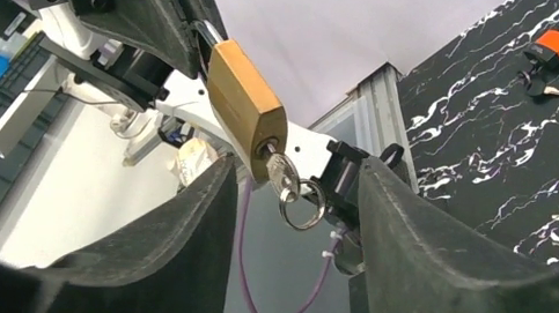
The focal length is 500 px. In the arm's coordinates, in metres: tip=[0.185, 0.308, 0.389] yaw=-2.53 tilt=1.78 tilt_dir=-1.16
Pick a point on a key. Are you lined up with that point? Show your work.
Key: pixel (281, 171)
Spot straight below the gripper: (277, 160)
Offset right in the picture ≈ -0.002 m
Offset up in the picture ≈ 0.002 m
Picture right, in the arm's axes = (cos(yaw), sin(yaw)) = (cos(-2.53), sin(-2.53)) = (-0.819, -0.574)
Picture up, in the arm's axes = (-sin(yaw), cos(yaw)) = (0.574, -0.819)
Move = offset right × picture right + offset up × picture up = -0.002 × (-0.819, -0.574) + 0.002 × (0.574, -0.819) = (0.003, 0.000) m
Target = tip + move = (0.185, 0.308) + (0.003, 0.000) = (0.188, 0.308) m
Length of the move = √(0.003² + 0.000²) = 0.003 m
Lined up (within 0.02 m)? 0.003 < 0.02, so yes
